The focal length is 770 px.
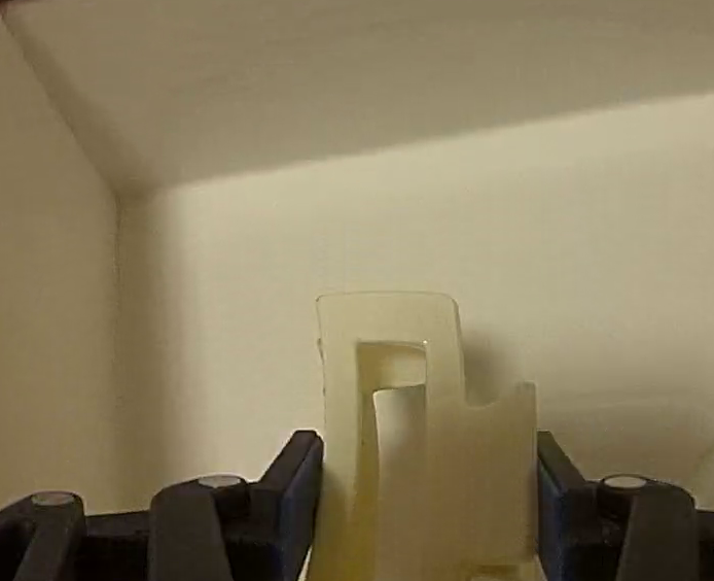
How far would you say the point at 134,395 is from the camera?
0.792 ft

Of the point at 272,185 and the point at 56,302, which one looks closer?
the point at 56,302

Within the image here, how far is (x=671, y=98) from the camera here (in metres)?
0.273

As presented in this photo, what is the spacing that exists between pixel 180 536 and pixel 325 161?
20.5 centimetres

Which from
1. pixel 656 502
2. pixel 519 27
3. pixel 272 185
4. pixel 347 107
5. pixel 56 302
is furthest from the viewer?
pixel 272 185

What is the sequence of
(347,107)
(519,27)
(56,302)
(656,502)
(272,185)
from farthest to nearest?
1. (272,185)
2. (347,107)
3. (519,27)
4. (56,302)
5. (656,502)

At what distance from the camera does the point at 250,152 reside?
0.269m

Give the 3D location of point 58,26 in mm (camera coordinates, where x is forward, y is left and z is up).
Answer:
(200, 87, 74)

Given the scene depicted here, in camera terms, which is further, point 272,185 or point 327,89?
point 272,185

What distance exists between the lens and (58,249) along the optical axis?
0.211 m

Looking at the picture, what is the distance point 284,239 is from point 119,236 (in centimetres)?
6.1

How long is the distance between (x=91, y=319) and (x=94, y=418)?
0.032 metres

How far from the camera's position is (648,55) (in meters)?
0.249

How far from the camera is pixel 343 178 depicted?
0.274 metres

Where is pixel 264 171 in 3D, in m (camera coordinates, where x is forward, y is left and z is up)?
(0.278, 0.034, 0.043)

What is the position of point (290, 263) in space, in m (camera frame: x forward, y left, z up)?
(0.262, 0.023, 0.009)

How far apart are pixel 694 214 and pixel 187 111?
17.9 cm

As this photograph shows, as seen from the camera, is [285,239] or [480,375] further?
[285,239]

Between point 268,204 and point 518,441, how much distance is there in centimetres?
15.9

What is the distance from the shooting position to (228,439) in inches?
9.36

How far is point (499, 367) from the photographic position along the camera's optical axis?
238 mm

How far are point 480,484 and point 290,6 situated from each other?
0.145 m

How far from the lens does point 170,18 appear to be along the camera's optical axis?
20.6cm
